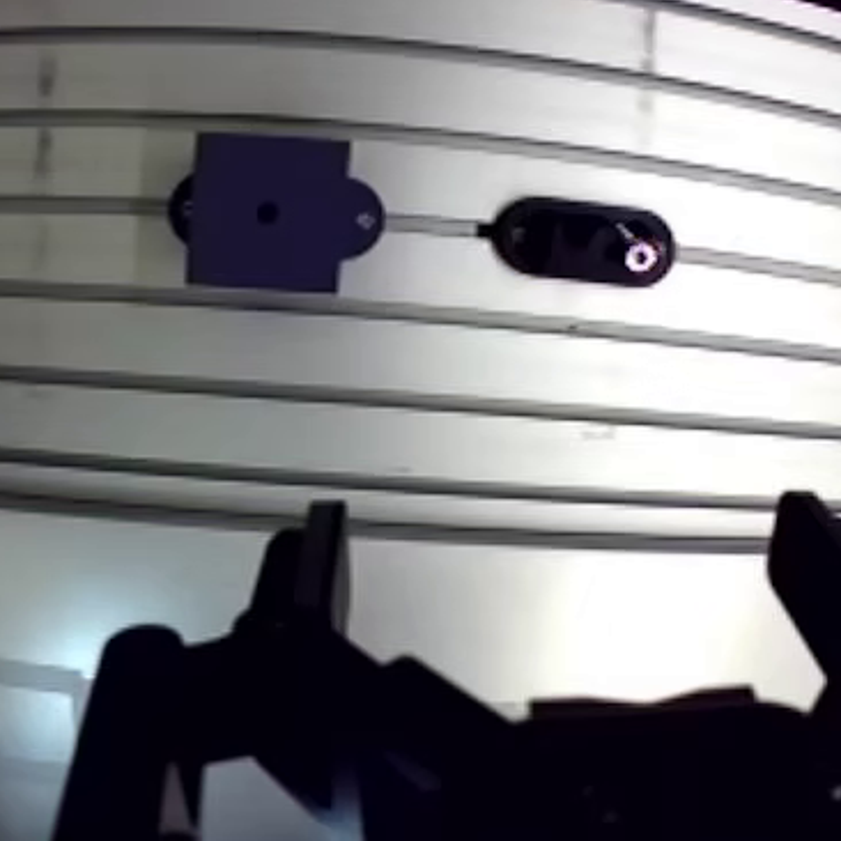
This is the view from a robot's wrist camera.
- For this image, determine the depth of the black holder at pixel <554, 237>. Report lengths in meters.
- 0.479 meters.
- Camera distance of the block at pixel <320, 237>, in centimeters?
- I'd say 41.3 centimeters.
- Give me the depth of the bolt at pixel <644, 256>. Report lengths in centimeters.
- Looks like 44.9 centimeters.
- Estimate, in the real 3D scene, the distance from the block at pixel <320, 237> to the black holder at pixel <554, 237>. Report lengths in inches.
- About 5.5 inches.
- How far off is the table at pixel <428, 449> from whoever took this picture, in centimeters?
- Estimated at 51.2 centimeters.
